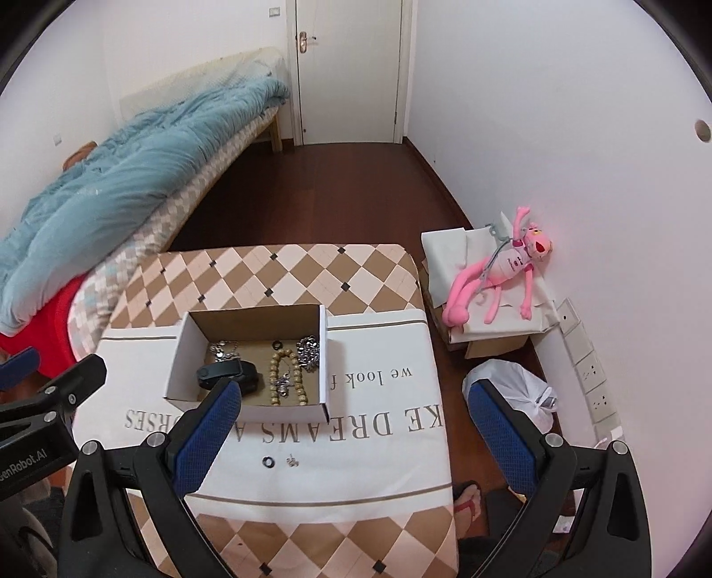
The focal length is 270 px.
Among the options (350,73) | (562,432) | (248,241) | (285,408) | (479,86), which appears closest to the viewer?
(285,408)

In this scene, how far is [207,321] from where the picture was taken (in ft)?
1.064

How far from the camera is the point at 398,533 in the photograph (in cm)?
21.3

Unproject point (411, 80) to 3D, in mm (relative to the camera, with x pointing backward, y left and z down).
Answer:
(-1638, -462, -1788)

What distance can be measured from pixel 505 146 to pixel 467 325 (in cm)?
70.2

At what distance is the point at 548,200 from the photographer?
634 mm

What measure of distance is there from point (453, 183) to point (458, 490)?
1415mm

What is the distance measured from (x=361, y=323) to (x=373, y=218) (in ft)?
3.535

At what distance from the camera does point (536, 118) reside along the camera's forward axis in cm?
57.3

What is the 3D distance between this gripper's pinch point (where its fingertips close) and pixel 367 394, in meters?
0.208

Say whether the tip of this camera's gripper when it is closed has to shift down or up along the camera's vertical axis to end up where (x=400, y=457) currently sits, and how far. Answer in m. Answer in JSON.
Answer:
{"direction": "down", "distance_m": 0.138}

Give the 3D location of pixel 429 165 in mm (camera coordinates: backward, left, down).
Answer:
(-1663, -515, -942)

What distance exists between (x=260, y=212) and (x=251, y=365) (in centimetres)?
128.6

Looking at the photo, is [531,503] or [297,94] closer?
[531,503]

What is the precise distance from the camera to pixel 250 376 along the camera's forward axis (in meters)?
0.302

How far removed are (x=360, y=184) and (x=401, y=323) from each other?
1.425 metres

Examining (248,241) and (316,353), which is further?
(248,241)

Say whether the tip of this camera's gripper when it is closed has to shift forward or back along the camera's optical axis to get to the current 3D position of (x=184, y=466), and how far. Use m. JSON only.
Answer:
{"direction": "back", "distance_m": 0.072}

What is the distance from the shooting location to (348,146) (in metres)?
2.072

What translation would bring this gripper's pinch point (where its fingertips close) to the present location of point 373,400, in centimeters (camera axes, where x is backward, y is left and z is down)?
(-18.8, -2.2, 8.2)

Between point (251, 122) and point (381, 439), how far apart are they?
1557 millimetres

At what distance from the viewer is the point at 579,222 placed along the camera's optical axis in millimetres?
519

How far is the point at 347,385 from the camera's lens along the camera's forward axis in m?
0.330

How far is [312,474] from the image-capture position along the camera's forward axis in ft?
0.846

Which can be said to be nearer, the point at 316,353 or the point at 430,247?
the point at 316,353

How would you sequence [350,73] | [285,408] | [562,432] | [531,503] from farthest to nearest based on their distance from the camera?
1. [350,73]
2. [562,432]
3. [285,408]
4. [531,503]

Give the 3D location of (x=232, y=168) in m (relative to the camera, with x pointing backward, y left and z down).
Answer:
(-1.830, 0.962, -1.058)
